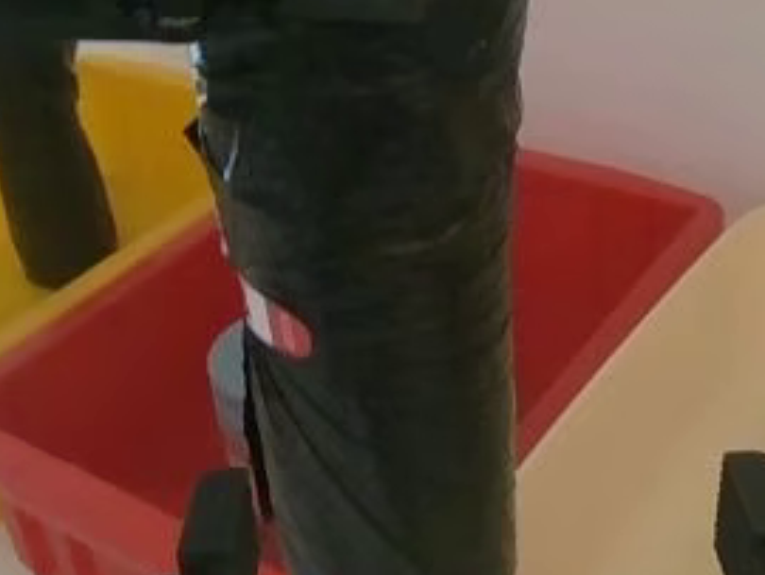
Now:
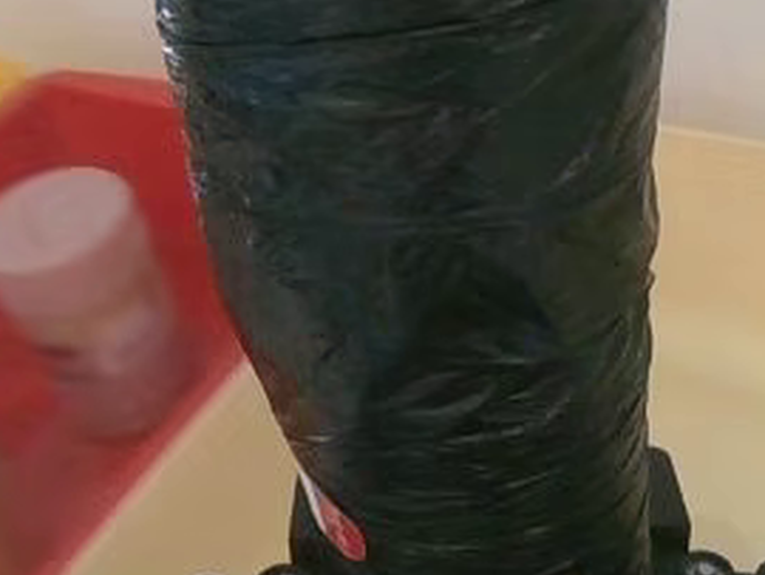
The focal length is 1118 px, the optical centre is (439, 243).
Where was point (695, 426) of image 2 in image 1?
out of view
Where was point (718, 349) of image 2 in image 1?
out of view
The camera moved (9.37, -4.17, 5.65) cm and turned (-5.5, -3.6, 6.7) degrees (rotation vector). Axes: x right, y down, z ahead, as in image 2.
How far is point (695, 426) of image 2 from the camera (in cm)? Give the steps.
Match in image 1: out of view, so can't triangulate
Estimated depth ~ 36.2 cm
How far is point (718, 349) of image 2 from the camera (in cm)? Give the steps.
Match in image 1: out of view, so can't triangulate
Estimated depth ~ 38.2 cm
